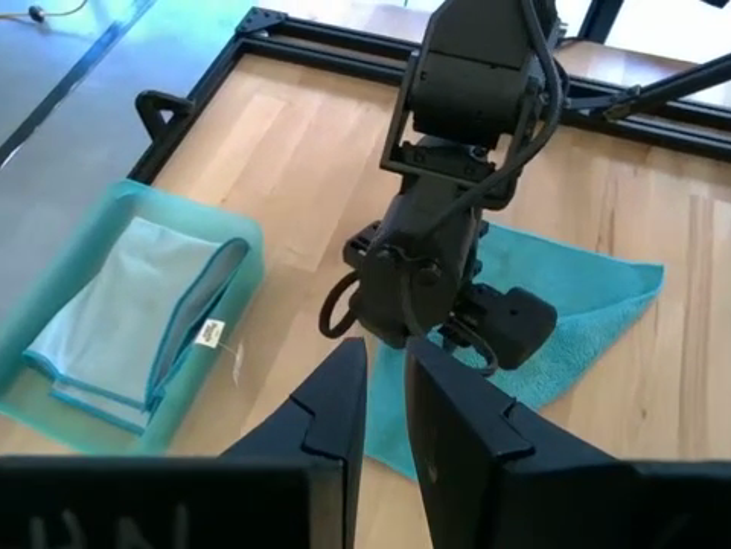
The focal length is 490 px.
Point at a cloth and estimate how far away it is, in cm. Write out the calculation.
Pixel: (110, 345)
Opposite edges: (75, 405), (176, 233)
Apparent span = sqrt((176 - 75)^2 + (405 - 233)^2) = 199 px
Physical span ≈ 20.1 cm
Distance from the camera = focal length * physical span / apparent span = 490 * 20.1 / 199 = 49.5 cm
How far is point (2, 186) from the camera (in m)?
1.722
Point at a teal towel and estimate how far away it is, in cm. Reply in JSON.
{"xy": [600, 288], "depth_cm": 51.5}
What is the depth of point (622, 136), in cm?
61.4
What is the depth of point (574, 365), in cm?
47.7
